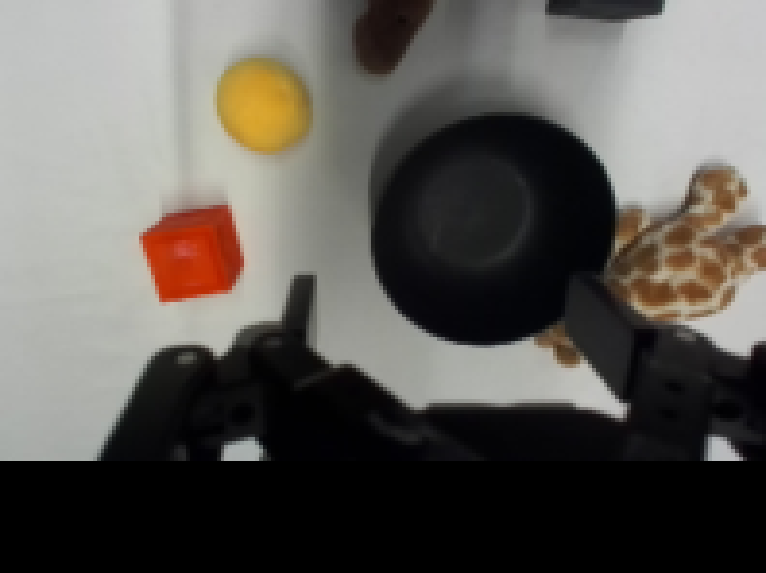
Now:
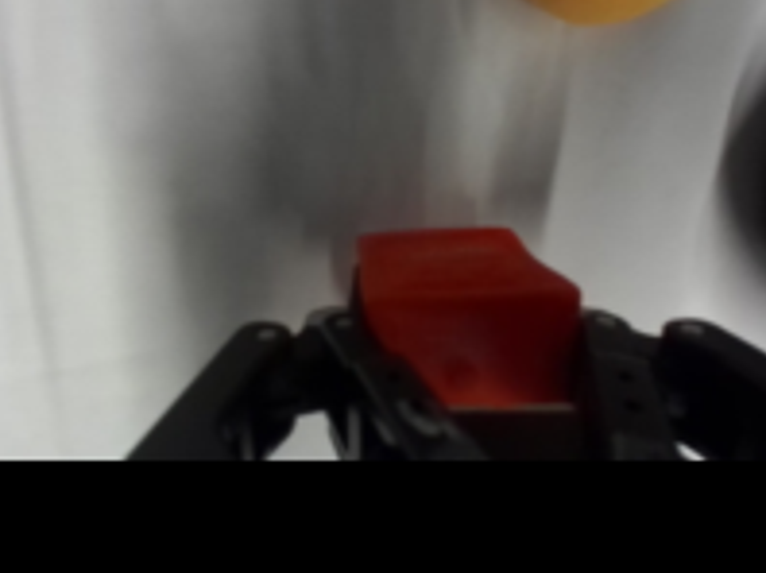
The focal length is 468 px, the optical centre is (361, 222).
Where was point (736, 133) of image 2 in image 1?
[376, 197]
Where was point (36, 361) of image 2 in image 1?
[43, 293]
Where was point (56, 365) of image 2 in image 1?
[52, 295]
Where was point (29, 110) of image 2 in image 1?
[42, 179]
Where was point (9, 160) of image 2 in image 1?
[33, 200]
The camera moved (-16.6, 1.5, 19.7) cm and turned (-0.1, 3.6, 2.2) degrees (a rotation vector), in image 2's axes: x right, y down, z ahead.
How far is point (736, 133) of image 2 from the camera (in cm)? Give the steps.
Match in image 1: (376, 197)
Lens distortion: small
Without the rotation = (376, 197) rotated by (0.1, -3.6, -2.2) degrees = (346, 196)
Parallax in x = 346 − 736 = -390 px
Pixels from centre = 346 − 361 = -15 px
Depth = (focal length × move right − pixels from centre × move ahead) ÷ parallax = (468 × (-16.6) − (-15) × 19.7) ÷ (-390) = (-7768.8 − (-295.5)) ÷ (-390) = -7473.3 ÷ (-390) = 19.2 cm
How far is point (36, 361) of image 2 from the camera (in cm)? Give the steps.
Match in image 1: (43, 293)
Lens distortion: small
Without the rotation = (43, 293) rotated by (0.1, -3.6, -2.2) degrees = (1, 309)
Parallax in y = 309 − 361 = -52 px
Pixels from centre = 309 − 222 = 87 px
Depth = (focal length × move down − pixels from centre × move ahead) ÷ parallax = (468 × 1.5 − 87 × 19.7) ÷ (-52) = (702 − 1713.9) ÷ (-52) = -1011.9 ÷ (-52) = 19.5 cm
